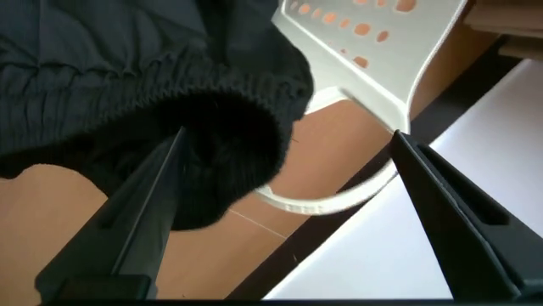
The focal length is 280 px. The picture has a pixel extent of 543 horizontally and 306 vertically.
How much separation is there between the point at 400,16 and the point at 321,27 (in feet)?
0.312

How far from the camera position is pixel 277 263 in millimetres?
797

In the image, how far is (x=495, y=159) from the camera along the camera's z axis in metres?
0.562

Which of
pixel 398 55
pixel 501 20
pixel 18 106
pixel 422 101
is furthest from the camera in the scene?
pixel 422 101

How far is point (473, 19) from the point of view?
0.582 meters

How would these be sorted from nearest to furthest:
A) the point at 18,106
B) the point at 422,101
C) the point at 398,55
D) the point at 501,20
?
the point at 18,106 → the point at 398,55 → the point at 501,20 → the point at 422,101

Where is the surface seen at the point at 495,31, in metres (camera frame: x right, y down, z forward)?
(0.475, -0.258, 0.581)

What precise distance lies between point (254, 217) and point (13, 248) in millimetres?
500

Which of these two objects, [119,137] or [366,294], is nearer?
[119,137]

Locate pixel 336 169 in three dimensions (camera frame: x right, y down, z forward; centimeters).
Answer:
(16.9, 4.2, 71.4)

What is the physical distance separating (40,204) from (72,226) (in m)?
0.074

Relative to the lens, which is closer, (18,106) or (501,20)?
(18,106)

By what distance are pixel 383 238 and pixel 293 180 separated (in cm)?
24.8

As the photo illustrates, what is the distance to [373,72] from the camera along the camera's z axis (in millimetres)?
265

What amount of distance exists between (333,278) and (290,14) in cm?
59.6

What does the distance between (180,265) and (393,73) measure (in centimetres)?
68.6

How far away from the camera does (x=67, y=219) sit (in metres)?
0.552

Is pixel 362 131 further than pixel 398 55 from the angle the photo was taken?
Yes

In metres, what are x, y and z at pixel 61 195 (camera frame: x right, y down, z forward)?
(-0.401, 0.082, 0.524)

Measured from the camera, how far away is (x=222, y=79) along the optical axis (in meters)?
0.131

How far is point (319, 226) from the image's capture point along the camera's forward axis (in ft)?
2.514

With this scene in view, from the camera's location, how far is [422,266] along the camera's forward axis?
1.840 ft

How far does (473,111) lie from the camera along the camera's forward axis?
0.633 meters
